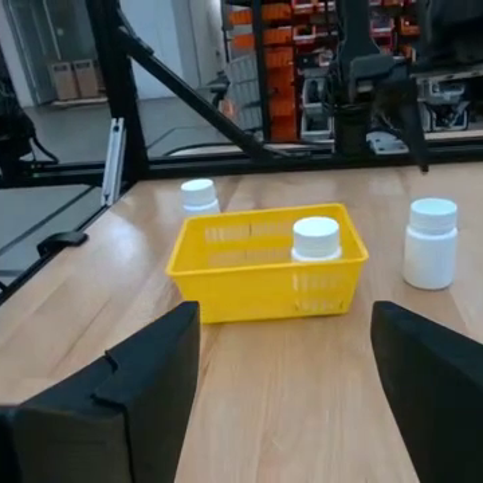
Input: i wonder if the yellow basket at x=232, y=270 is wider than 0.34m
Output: Nope.
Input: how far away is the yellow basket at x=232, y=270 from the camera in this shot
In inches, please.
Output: 12.8in.
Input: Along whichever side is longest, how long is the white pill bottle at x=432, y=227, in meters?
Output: 0.077m.
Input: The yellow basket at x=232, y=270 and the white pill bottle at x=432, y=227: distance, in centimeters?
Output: 16.5cm.
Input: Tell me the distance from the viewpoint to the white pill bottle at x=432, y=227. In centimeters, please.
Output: 34.9cm.
